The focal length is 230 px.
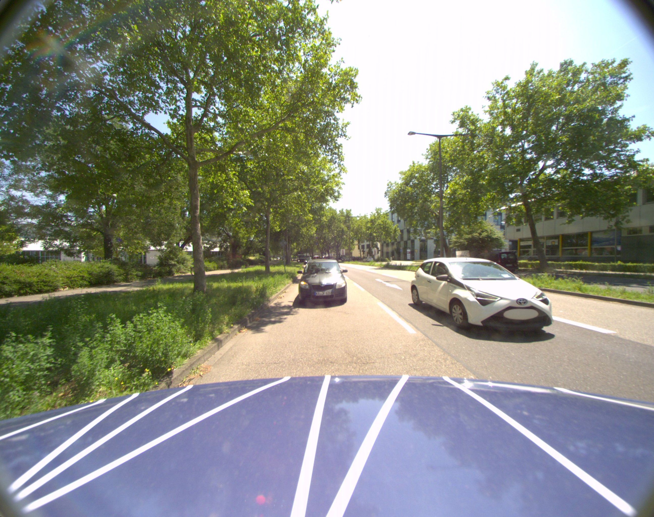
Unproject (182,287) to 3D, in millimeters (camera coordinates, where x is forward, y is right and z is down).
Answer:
(11524, -7326, 1317)

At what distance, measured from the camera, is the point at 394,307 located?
24.8 feet

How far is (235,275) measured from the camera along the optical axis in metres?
19.5

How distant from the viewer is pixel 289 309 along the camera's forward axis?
7.61 m

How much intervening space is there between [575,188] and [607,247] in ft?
40.1

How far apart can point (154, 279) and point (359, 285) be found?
48.2 ft

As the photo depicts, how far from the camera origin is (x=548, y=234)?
29.1m

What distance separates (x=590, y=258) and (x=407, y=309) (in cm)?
3126

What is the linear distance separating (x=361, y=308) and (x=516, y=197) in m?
24.6

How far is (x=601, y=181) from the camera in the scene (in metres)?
15.3

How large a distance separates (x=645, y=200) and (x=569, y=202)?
16.3 m

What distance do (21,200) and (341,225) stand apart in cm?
4952

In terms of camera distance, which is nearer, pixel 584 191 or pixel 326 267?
pixel 326 267

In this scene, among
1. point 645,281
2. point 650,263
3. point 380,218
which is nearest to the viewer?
point 645,281

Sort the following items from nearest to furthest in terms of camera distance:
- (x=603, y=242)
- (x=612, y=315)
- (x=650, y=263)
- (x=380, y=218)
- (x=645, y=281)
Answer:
(x=612, y=315), (x=645, y=281), (x=650, y=263), (x=603, y=242), (x=380, y=218)

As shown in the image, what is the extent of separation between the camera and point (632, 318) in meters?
5.82

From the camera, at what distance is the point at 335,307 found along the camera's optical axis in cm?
777

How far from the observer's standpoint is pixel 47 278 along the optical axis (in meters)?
10.2

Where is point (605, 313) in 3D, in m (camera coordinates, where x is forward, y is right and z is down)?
(6.32, 7.63, 1.45)

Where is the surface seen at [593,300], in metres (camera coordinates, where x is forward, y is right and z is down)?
(7.55, 8.73, 1.30)

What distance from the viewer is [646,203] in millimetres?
20382

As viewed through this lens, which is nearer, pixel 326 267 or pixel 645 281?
pixel 326 267

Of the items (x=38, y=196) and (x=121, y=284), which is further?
(x=38, y=196)
